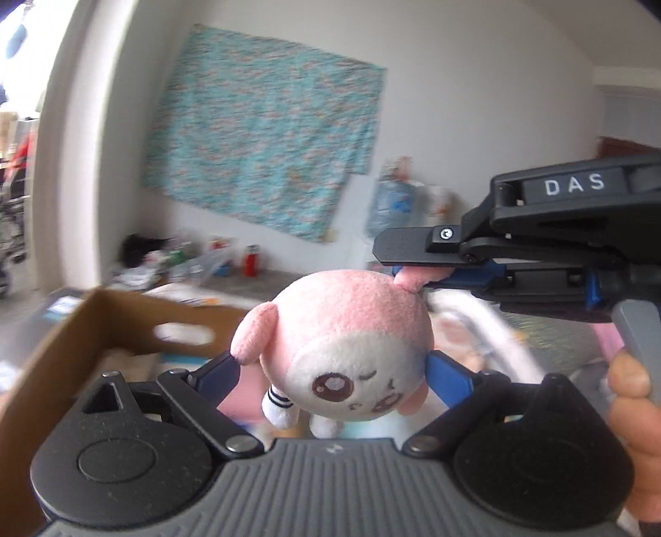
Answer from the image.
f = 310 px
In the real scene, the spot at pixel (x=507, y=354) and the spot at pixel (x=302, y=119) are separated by 1.63 m, point to point.
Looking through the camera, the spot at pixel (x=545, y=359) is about 0.55 m away.
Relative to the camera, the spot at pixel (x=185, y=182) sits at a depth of 1.63 m.
